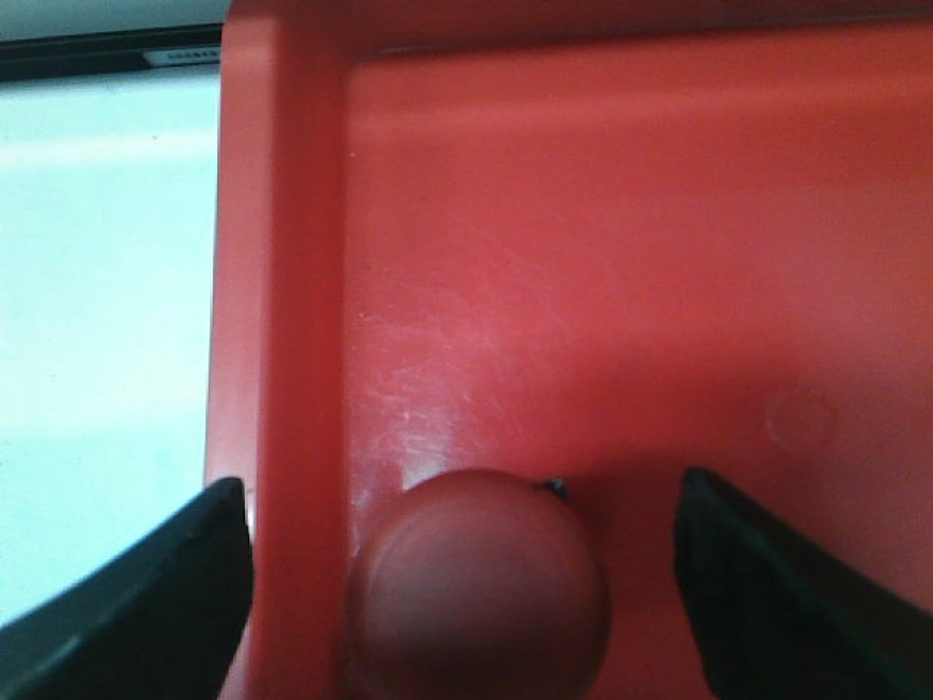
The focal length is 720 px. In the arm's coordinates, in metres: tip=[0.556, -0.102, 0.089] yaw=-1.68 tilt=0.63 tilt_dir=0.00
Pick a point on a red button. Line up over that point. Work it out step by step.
Red button: pixel (478, 582)
Spot straight below the gripper: (480, 530)
Error right in the picture ≈ 0.001 m
Error up in the picture ≈ -0.007 m
Picture right, in the arm's axes = (cos(yaw), sin(yaw)) = (cos(-1.68), sin(-1.68)) = (-0.109, -0.994)
Picture up, in the arm's axes = (-sin(yaw), cos(yaw)) = (0.994, -0.109)
Move = error right × picture right + error up × picture up = 0.001 × (-0.109, -0.994) + (-0.007) × (0.994, -0.109) = (-0.007, 0.000) m
Target = tip + move = (0.556, -0.102) + (-0.007, 0.000) = (0.549, -0.102) m
Length of the move = √((-0.007)² + 0.000²) = 0.007 m
Lined up before moving (within 0.02 m)? 0.007 < 0.02, so yes
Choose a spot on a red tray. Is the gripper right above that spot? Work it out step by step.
Red tray: pixel (611, 263)
Spot straight below the gripper: (480, 530)
Error right in the picture ≈ 0.032 m
Error up in the picture ≈ 0.067 m
Picture right, in the arm's axes = (cos(yaw), sin(yaw)) = (cos(-1.68), sin(-1.68)) = (-0.109, -0.994)
Picture up, in the arm's axes = (-sin(yaw), cos(yaw)) = (0.994, -0.109)
Move = error right × picture right + error up × picture up = 0.032 × (-0.109, -0.994) + 0.067 × (0.994, -0.109) = (0.063, -0.039) m
Target = tip + move = (0.556, -0.102) + (0.063, -0.039) = (0.619, -0.141) m
Length of the move = √(0.063² + (-0.039)²) = 0.074 m
Lined up (within 0.02 m)? 0.074 ≥ 0.02, so no
